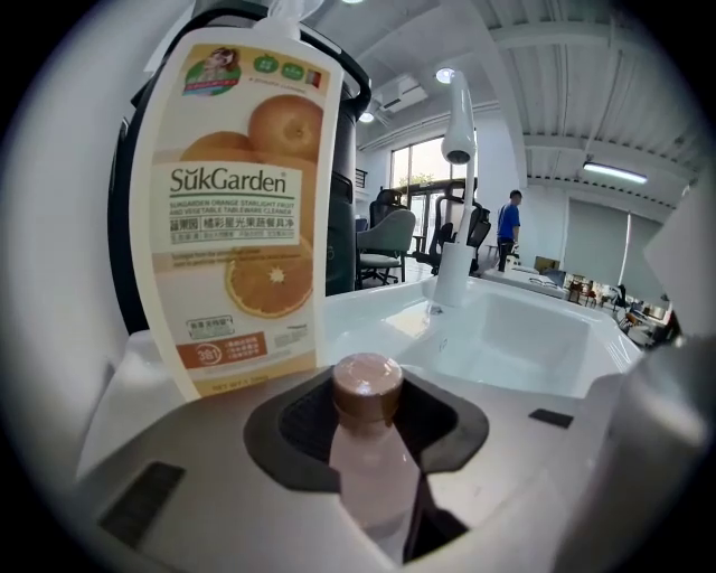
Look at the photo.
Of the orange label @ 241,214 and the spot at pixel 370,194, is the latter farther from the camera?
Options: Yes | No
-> Yes
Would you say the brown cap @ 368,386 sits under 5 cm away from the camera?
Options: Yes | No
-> No
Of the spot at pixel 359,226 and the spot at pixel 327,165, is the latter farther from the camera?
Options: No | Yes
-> No
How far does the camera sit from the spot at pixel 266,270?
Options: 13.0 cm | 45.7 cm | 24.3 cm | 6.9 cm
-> 6.9 cm
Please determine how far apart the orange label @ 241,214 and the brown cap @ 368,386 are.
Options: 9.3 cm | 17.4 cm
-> 9.3 cm
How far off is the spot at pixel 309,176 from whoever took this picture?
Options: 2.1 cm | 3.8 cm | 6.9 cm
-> 6.9 cm
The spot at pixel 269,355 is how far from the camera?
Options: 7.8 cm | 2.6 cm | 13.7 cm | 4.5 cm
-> 7.8 cm
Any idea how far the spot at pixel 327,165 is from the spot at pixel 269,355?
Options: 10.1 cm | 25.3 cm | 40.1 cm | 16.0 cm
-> 10.1 cm
